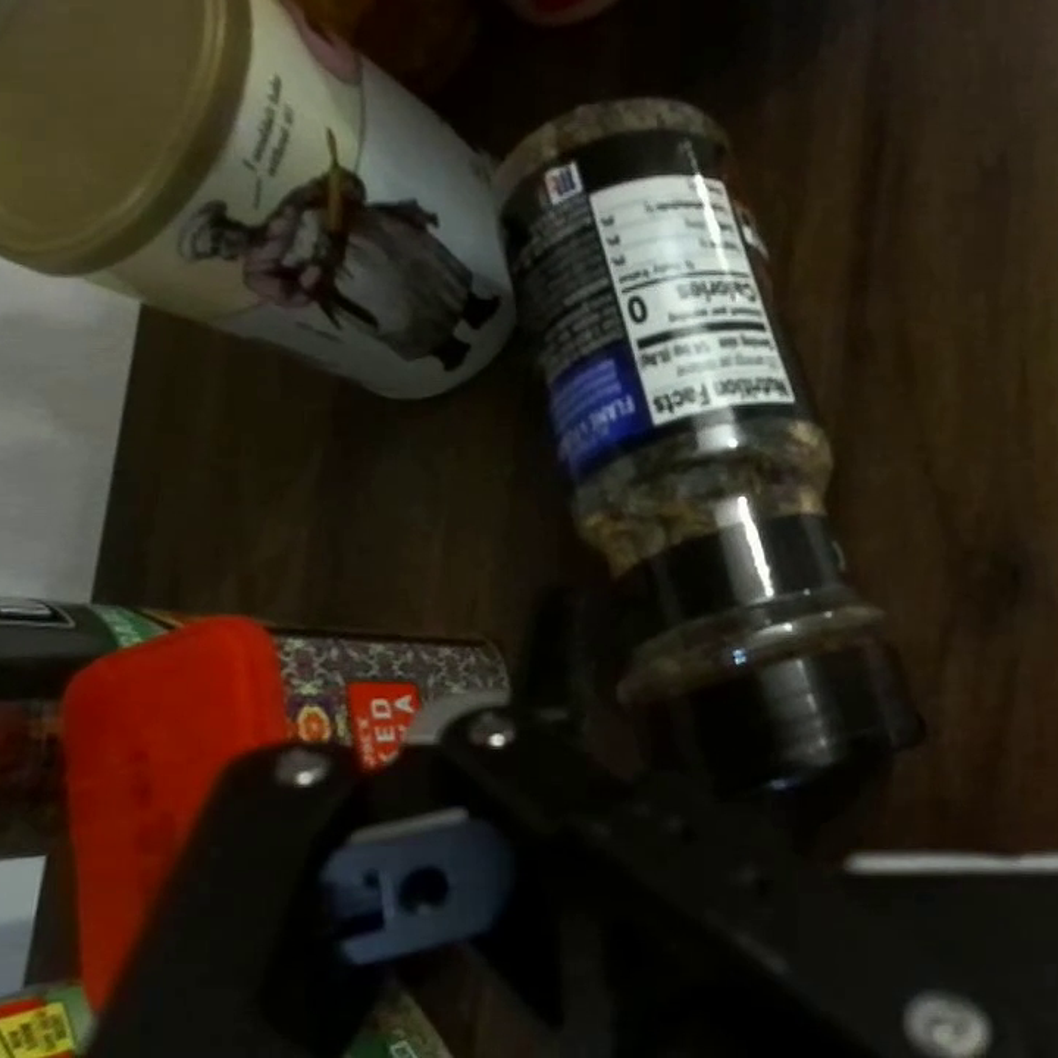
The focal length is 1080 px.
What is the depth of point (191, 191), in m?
0.180
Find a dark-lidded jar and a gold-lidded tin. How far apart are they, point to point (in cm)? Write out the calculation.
Dark-lidded jar: pixel (761, 681), depth: about 18.0 cm
Gold-lidded tin: pixel (193, 159), depth: about 17.7 cm
Offset in the image plane: about 12.7 cm
Depth offset = 18.0 - 17.7 = 0.3 cm
Straight-line distance = sqrt(offset in the image plane^2 + depth offset^2) = sqrt(12.7^2 + 0.3^2) = 12.7 cm
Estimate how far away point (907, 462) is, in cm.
22.3
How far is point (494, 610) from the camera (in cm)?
26.0
